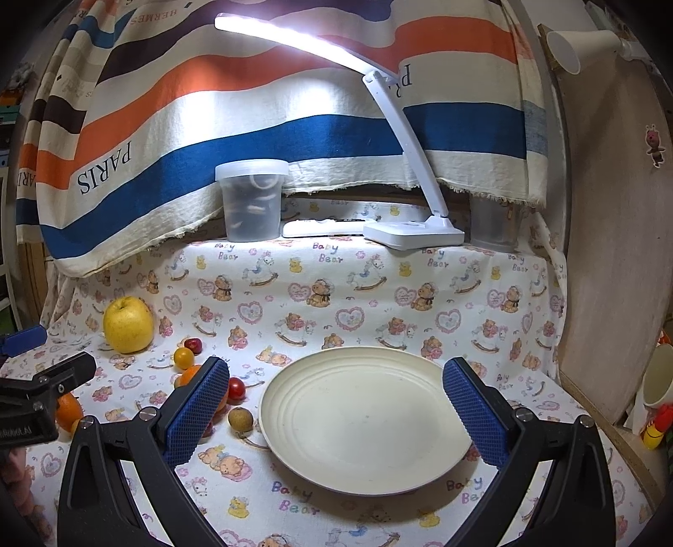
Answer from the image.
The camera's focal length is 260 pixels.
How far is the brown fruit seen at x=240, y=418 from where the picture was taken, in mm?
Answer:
About 191 millimetres
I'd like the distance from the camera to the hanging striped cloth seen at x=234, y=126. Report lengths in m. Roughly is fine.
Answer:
About 0.32 metres
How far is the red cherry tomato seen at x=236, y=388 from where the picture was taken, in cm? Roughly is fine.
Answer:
About 24 centimetres
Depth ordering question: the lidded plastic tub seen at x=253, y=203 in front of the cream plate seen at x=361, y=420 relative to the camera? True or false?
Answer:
False
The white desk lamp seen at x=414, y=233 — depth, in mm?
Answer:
About 286 millimetres
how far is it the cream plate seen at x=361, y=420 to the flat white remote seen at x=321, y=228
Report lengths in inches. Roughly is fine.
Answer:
About 10 inches
